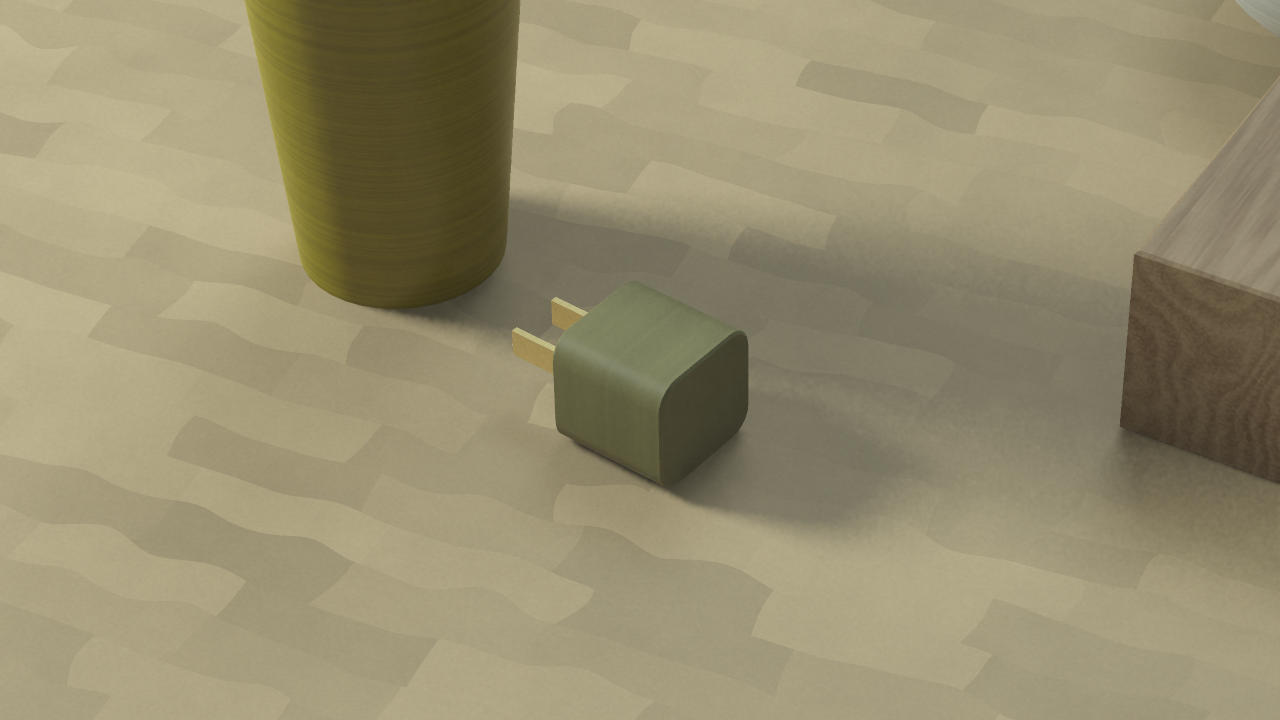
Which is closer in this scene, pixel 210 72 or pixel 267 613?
pixel 267 613

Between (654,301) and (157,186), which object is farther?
(157,186)

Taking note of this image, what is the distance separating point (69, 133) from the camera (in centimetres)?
82.8

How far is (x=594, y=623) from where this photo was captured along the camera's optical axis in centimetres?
69.7

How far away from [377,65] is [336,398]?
73mm

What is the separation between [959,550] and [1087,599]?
0.03m

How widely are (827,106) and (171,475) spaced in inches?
7.42

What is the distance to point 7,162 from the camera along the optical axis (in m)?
0.82

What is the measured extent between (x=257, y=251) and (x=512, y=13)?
0.09m

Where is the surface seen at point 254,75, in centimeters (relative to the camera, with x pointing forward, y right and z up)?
(84.5, -9.1, 6.7)

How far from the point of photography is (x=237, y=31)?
860 mm

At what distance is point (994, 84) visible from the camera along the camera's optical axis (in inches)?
32.92

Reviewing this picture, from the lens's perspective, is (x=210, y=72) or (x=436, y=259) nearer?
(x=436, y=259)

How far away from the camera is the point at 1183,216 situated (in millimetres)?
718

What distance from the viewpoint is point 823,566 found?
0.71m

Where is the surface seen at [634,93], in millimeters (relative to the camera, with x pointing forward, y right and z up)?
(836, -1, 62)

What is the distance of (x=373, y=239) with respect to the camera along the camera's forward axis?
76.1cm
